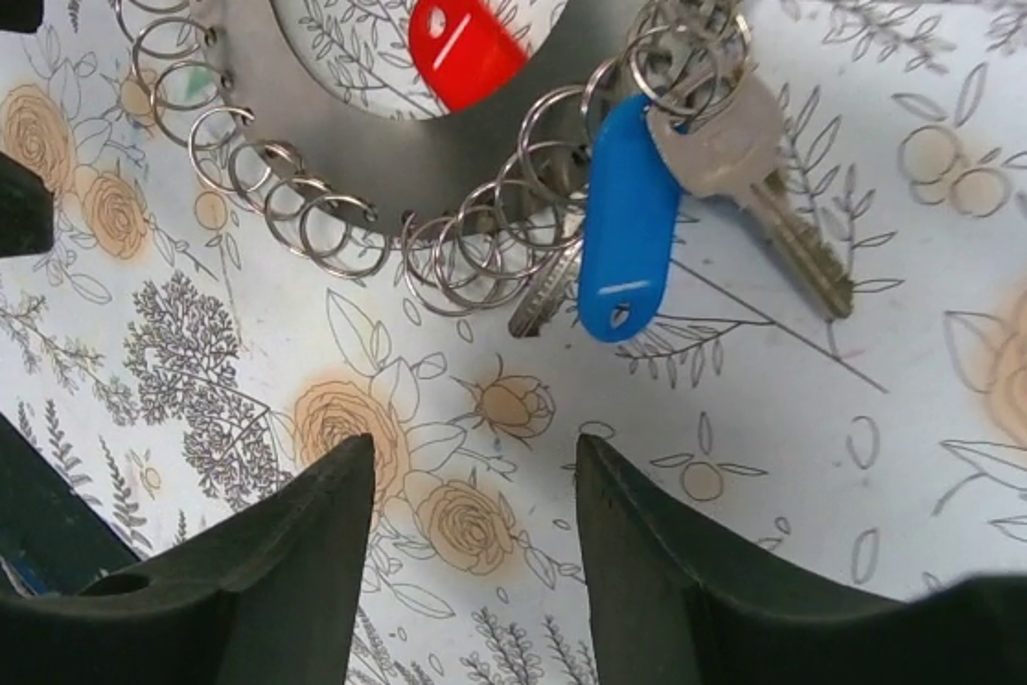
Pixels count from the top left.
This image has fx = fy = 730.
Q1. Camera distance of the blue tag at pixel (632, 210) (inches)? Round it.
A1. Approx. 5 in

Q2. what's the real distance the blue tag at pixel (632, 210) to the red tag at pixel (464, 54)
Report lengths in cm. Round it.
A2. Approx. 5 cm

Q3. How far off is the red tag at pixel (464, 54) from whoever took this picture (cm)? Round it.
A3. Approx. 16 cm

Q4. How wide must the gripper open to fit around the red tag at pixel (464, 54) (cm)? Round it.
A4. Approx. 3 cm

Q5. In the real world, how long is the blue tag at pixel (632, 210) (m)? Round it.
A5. Approx. 0.05 m

